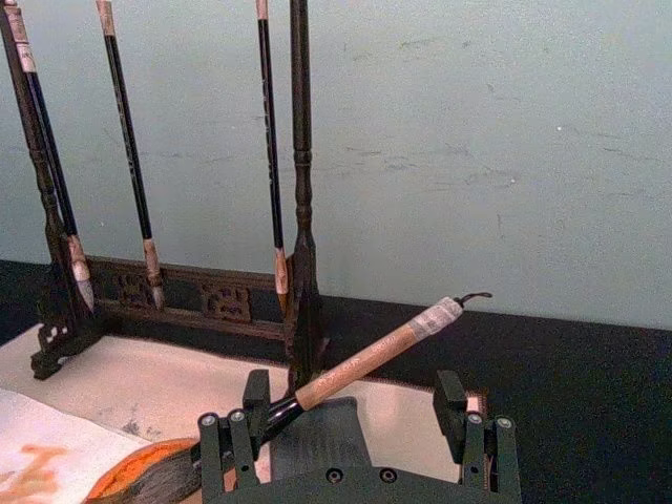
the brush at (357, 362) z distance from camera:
24.9 cm
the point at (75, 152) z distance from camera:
57.3 cm
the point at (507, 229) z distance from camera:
44.8 cm
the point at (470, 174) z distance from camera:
43.8 cm
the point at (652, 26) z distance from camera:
35.1 cm
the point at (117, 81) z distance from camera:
30.2 cm
